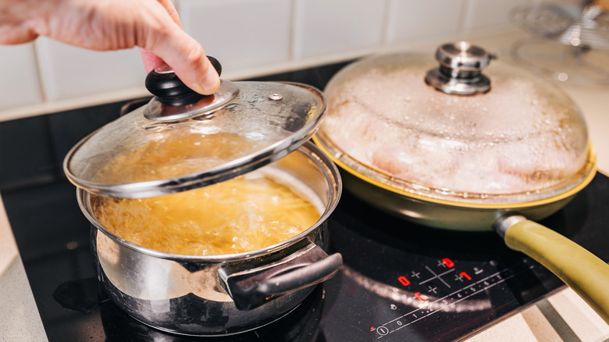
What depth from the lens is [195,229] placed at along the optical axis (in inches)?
22.0

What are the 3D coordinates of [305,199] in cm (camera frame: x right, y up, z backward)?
(0, -4, -67)

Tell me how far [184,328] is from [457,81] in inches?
18.6

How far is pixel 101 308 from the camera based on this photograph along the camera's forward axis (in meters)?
0.54

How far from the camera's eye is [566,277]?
0.52 metres

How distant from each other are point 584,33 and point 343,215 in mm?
827

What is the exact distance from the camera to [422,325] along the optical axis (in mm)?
533

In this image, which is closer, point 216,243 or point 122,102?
point 216,243

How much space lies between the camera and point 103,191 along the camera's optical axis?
410mm

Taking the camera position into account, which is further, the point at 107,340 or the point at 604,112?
the point at 604,112

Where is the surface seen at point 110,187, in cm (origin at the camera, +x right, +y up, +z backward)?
(-15, -1, -40)

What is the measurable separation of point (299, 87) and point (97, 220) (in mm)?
239

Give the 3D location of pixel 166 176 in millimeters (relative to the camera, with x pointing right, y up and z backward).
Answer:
(-114, -4, -434)

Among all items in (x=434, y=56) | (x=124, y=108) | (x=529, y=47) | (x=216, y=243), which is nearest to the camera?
(x=216, y=243)

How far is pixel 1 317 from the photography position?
0.52 meters

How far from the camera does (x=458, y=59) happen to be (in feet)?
2.28

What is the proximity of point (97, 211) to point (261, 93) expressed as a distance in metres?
0.21

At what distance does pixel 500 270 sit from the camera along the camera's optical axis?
2.03 feet

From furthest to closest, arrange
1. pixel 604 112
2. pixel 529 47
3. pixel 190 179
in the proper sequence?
pixel 529 47, pixel 604 112, pixel 190 179

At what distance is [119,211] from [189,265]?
173mm

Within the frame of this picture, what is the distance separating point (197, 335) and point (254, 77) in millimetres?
580

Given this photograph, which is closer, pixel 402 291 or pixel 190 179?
pixel 190 179

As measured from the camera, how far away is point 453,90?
699mm
